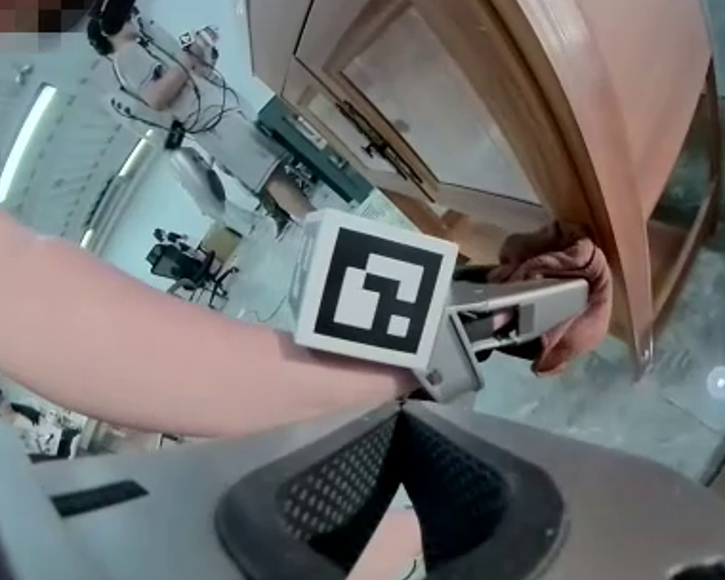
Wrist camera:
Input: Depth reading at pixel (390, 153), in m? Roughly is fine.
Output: I'd estimate 0.34 meters.
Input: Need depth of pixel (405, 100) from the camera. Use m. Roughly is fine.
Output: Somewhere near 0.22 meters.
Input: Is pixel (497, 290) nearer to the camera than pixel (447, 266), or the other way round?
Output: It looks like pixel (447, 266) is nearer.
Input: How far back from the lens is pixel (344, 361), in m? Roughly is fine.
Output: That's 0.15 meters.
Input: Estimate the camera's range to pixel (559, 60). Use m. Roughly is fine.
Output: The camera is 0.08 meters from pixel (559, 60).
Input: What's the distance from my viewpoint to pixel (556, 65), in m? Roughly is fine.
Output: 0.08 meters.
